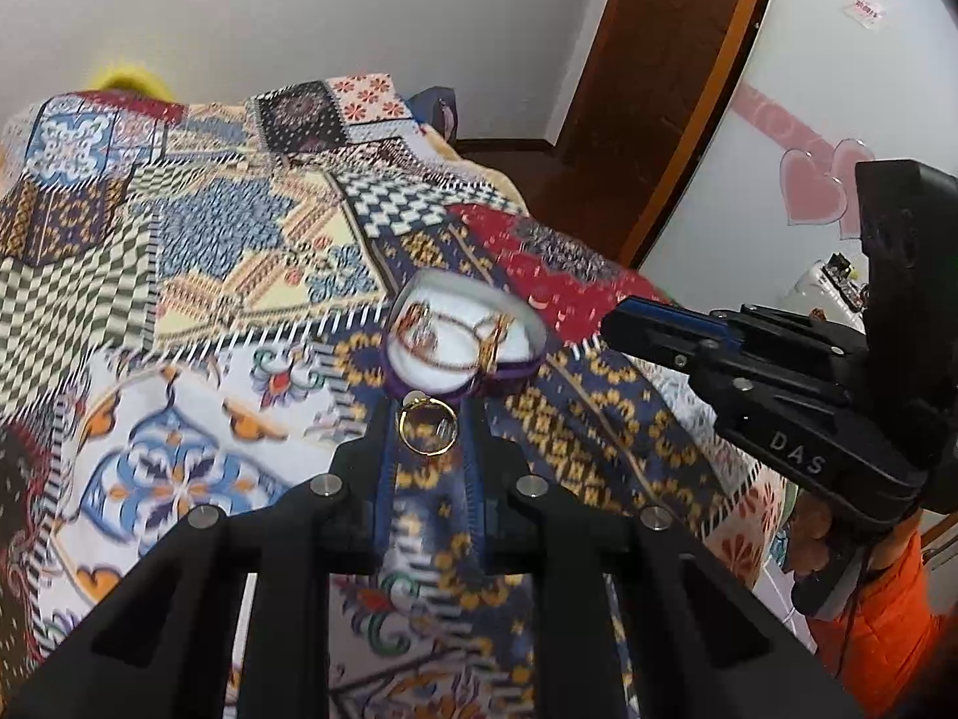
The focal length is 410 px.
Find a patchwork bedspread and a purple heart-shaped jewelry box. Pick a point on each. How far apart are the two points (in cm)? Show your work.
Patchwork bedspread: pixel (180, 251), depth ~ 27.4 cm
Purple heart-shaped jewelry box: pixel (464, 337), depth ~ 24.3 cm
Difference in the image plane ~ 22.6 cm
Depth difference = 27.4 - 24.3 = 3.1 cm
Straight-line distance = sqrt(difference in the image plane**2 + depth difference**2) = sqrt(22.6**2 + 3.1**2) = 22.8 cm
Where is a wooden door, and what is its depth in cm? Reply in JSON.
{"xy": [669, 53], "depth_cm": 131.1}
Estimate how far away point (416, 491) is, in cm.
19.1
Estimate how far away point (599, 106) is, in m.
1.751
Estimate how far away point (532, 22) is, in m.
1.497
